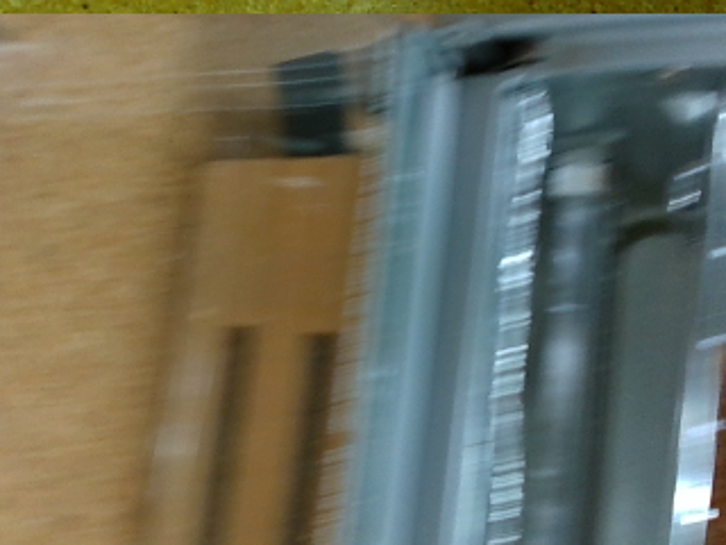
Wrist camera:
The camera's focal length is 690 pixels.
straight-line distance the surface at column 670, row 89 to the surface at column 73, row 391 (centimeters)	15.2
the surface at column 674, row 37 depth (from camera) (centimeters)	15.0
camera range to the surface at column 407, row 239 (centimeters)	15.8
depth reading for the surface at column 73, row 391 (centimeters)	16.0
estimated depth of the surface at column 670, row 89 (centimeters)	15.7
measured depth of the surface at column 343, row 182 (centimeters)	17.2
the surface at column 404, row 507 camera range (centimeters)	15.9
